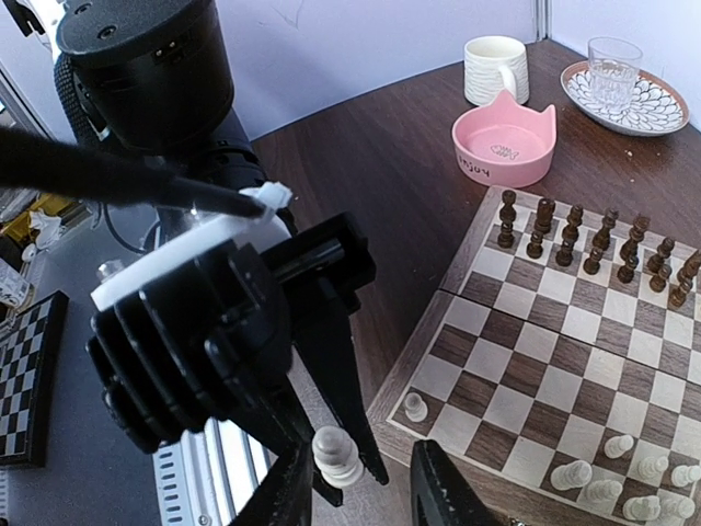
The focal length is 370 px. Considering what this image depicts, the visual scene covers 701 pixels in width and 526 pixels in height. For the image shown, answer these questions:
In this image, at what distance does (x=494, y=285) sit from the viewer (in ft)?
1.00

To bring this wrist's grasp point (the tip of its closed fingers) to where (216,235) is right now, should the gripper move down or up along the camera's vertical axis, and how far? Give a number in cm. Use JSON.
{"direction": "up", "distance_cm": 5.9}

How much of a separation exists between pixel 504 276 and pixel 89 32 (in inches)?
12.74

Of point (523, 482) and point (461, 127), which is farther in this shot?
point (461, 127)

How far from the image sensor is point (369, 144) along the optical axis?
0.51 meters

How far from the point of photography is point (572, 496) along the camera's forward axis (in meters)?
0.19

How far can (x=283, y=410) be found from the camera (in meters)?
0.13

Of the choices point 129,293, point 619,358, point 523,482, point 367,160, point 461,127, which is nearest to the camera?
point 129,293

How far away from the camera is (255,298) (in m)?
0.06

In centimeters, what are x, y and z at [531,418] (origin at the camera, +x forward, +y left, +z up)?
(23.4, -12.8, -11.5)

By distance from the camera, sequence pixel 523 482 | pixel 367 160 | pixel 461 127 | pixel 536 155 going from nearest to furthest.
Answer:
pixel 523 482 → pixel 536 155 → pixel 461 127 → pixel 367 160

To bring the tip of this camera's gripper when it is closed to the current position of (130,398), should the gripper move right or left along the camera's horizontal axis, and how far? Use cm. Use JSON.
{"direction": "left", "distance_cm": 3.8}

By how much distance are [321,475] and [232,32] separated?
0.62 m

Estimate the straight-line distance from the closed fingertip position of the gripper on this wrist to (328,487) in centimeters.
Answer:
4.9

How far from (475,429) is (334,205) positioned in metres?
0.30

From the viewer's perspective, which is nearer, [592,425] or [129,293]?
[129,293]

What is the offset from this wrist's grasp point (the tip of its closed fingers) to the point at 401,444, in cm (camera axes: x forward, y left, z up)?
(15.7, -3.2, -8.1)

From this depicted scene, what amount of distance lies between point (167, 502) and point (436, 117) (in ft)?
1.92

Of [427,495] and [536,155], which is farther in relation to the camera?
[536,155]

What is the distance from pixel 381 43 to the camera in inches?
23.80

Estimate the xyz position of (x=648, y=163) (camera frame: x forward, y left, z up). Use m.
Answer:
(0.366, -0.378, 0.124)

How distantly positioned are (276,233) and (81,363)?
0.46 metres

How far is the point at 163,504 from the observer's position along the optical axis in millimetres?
271

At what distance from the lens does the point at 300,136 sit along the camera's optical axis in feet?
1.87

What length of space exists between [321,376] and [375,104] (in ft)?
1.77

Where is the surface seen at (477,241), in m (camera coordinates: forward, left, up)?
(0.336, -0.113, 0.017)

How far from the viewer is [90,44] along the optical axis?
0.08 metres
